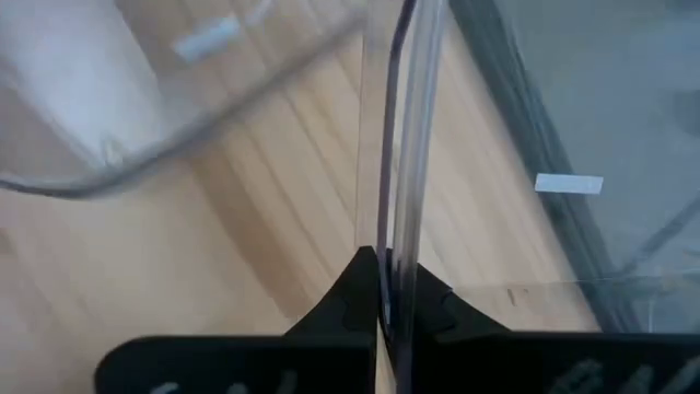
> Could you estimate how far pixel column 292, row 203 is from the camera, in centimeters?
Roughly 27.8 cm.
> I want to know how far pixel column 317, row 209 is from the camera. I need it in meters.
Close to 0.285 m.
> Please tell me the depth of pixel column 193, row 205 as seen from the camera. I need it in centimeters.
Pixel column 193, row 205 sits about 25.2 cm away.
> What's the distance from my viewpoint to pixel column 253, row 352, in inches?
Maybe 1.4 in.
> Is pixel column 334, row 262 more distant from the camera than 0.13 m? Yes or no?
yes
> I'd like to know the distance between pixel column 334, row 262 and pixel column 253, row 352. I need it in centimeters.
The distance is about 25.5 cm.
